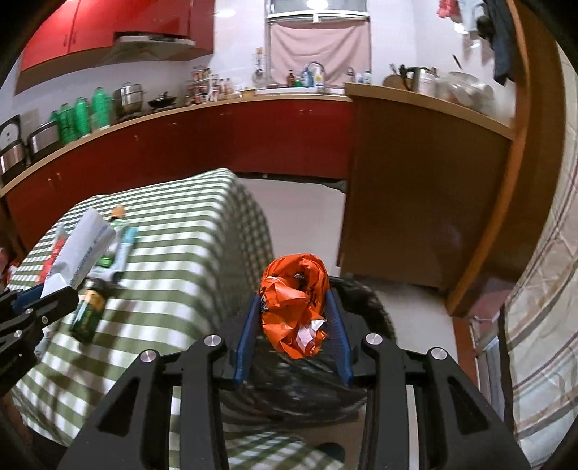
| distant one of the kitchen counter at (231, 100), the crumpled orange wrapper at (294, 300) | the kitchen counter |
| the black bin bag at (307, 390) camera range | 26 centimetres |
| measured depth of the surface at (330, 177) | 180 centimetres |
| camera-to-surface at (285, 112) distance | 155 centimetres |
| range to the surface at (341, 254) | 86 centimetres |
